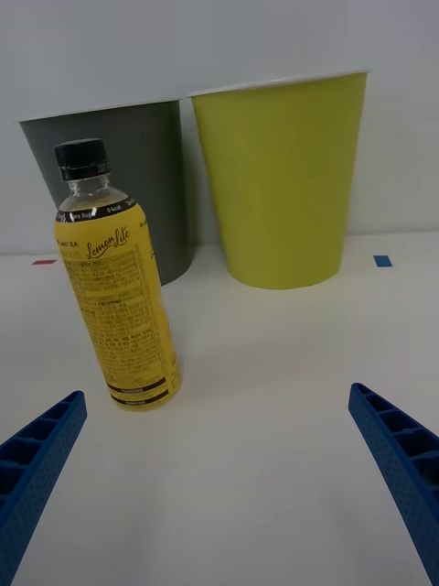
Judging by the image, how wide do you think the PET bottle is? Round it. Answer: Edge to edge, the PET bottle spans 6 cm.
how long the PET bottle in real life
Round it. Answer: The physical length of the PET bottle comes to roughly 20 cm.
I want to know how far the PET bottle is from the camera. Round it. Answer: Looking through the camera, the PET bottle is about 24 cm away.
